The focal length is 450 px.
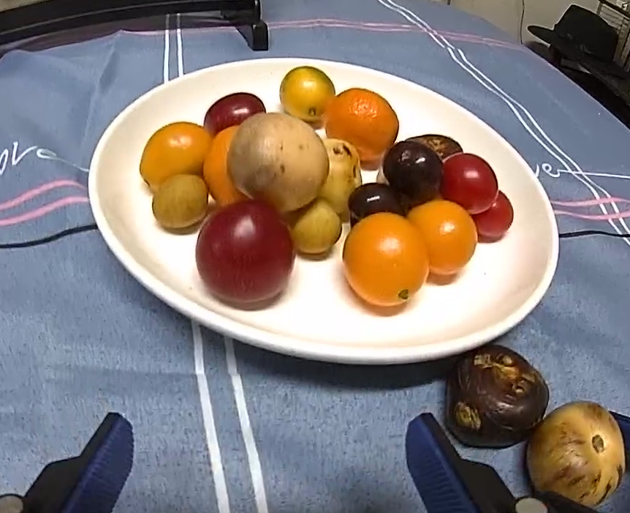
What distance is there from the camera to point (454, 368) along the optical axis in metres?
0.175

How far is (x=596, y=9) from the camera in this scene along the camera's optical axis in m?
1.159

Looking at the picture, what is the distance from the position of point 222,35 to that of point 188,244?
1.142ft

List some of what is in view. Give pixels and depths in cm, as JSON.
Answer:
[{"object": "black wooden stand", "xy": [100, 10], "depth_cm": 39.7}, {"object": "white plate", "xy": [509, 317], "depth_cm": 17.2}]

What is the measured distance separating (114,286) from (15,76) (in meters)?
0.314

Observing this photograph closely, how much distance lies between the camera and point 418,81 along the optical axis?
0.399 meters

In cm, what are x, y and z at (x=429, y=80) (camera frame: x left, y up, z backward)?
(-11.3, 17.2, -40.5)

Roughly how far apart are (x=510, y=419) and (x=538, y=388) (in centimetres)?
2.0

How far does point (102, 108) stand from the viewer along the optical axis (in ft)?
0.985

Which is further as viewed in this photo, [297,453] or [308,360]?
[308,360]

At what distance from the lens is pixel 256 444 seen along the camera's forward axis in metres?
0.153

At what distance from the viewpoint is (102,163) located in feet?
0.681

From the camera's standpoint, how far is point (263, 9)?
51.5cm

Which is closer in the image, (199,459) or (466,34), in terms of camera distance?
(199,459)

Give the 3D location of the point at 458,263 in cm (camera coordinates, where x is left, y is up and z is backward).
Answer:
(-6.9, -0.3, -20.8)

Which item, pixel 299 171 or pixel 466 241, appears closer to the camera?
pixel 299 171

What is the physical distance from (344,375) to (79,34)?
1.592 feet

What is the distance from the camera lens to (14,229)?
0.686 ft
